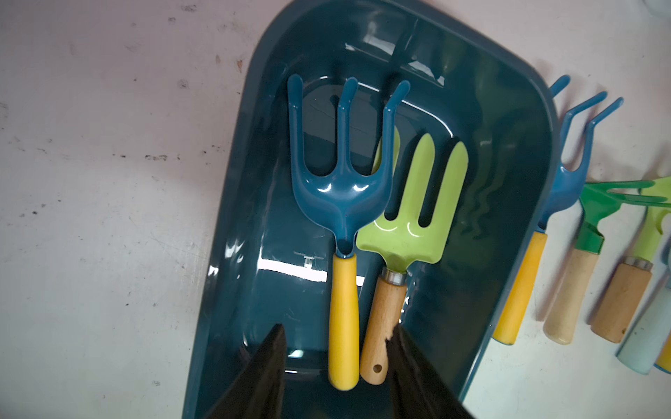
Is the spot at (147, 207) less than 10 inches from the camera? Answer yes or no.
yes
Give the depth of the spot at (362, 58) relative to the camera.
It's 136 millimetres away.
